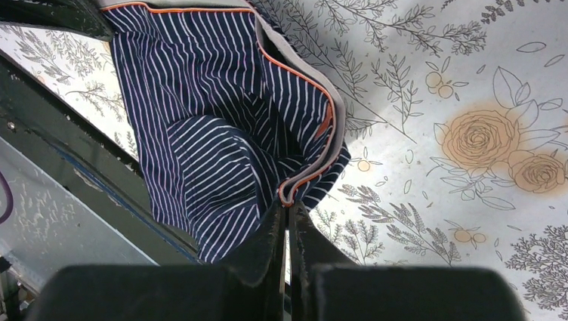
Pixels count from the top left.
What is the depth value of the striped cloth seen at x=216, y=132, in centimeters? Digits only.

25.9

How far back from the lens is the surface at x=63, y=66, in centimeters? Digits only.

32.7

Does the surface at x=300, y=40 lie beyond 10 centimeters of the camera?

Yes

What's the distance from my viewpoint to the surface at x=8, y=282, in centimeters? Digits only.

74.2

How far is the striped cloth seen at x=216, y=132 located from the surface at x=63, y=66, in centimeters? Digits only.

19.3

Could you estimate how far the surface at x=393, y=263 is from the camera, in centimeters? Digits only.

28.0

